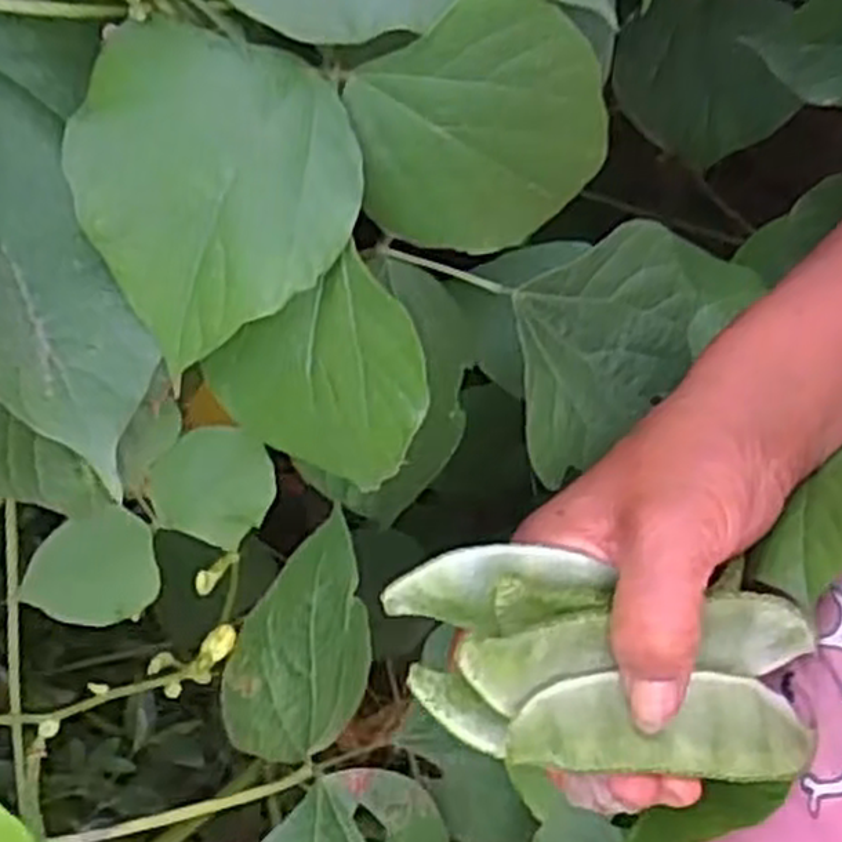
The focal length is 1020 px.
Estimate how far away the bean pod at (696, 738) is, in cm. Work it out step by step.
Edge pixels: (510, 722), (810, 742)
Actual span ≈ 8.9 cm
Span in pixels = sqrt((810 - 510)^2 + (742 - 722)^2) = 301 px
Distance from the camera = focal length * actual span / span in pixels = 1020 * 8.9 / 301 = 30.2 cm
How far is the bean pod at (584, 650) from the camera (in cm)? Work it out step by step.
Edge pixels: (466, 677), (809, 623)
Actual span ≈ 10.2 cm
Span in pixels = sqrt((809 - 466)^2 + (677 - 623)^2) = 347 px
Distance from the camera = focal length * actual span / span in pixels = 1020 * 10.2 / 347 = 30.0 cm
